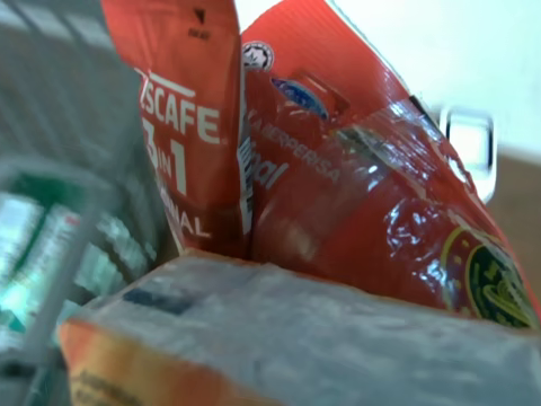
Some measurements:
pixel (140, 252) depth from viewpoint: 45.4 centimeters
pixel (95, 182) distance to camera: 46.0 centimeters
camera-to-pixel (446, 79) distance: 50.2 centimeters
